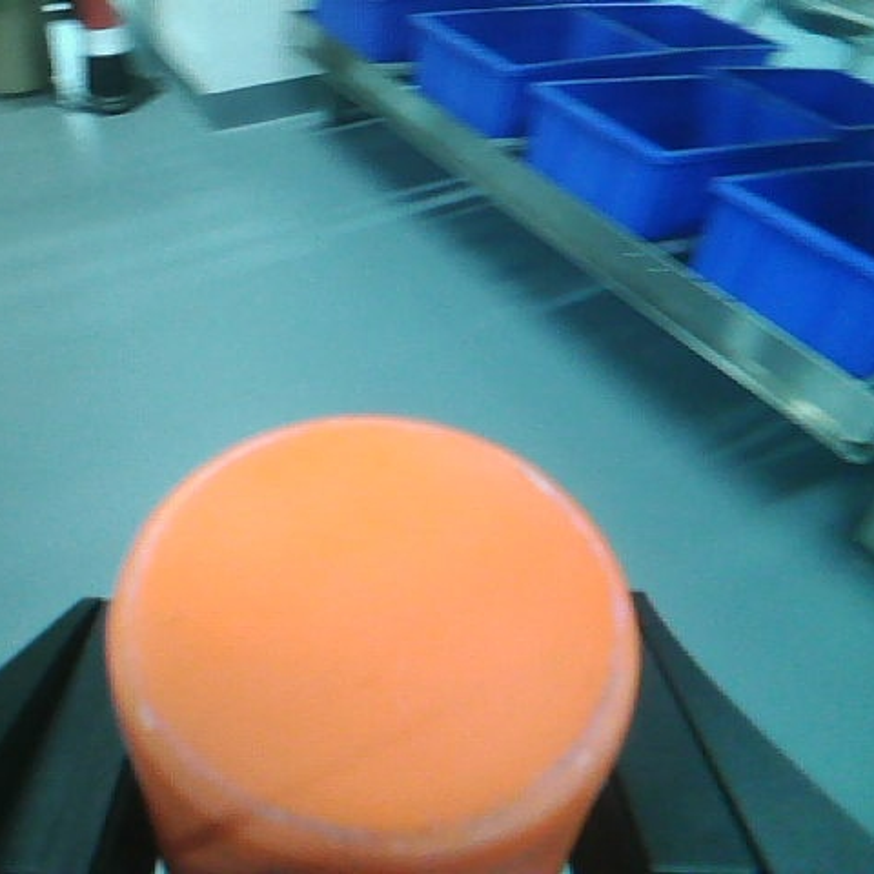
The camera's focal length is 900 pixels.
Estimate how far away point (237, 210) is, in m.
2.280
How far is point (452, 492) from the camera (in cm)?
10.6
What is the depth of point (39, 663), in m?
0.111
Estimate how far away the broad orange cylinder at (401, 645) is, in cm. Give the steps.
True span ≈ 5.5 cm
Edges: (106, 645), (640, 645)
Span in the image = 640 - 106 = 534 px
Depth = focal length * true span / span in the image = 900 * 5.5 / 534 = 9.3 cm
